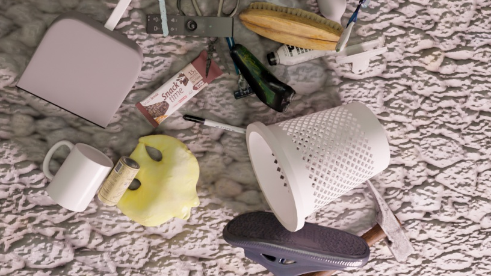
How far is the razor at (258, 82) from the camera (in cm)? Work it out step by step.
Edges: (229, 49), (290, 102)
Actual span across the view ≈ 14.3 cm
Apparent span = √((290 - 229)² + (102 - 49)²) = 81 px
Focal length ≈ 550 px
Distance from the camera = focal length × actual span / apparent span = 550 × 14.3 / 81 = 97.1 cm
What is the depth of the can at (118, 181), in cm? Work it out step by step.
Edges: (133, 159), (103, 203)
Actual span across the view ≈ 9.1 cm
Apparent span = √((133 - 103)² + (203 - 159)²) = 53 px
Distance from the camera = focal length × actual span / apparent span = 550 × 9.1 / 53 = 94.4 cm
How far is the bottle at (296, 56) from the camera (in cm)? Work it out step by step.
Edges: (267, 53), (333, 53)
Actual span across the view ≈ 12.0 cm
Apparent span = 333 - 267 = 66 px
Distance from the camera = focal length × actual span / apparent span = 550 × 12.0 / 66 = 100.0 cm
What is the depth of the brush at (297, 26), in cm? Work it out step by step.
Edges: (239, 14), (340, 37)
Actual span across the view ≈ 18.1 cm
Apparent span = √((340 - 239)² + (37 - 14)²) = 104 px
Distance from the camera = focal length × actual span / apparent span = 550 × 18.1 / 104 = 95.7 cm
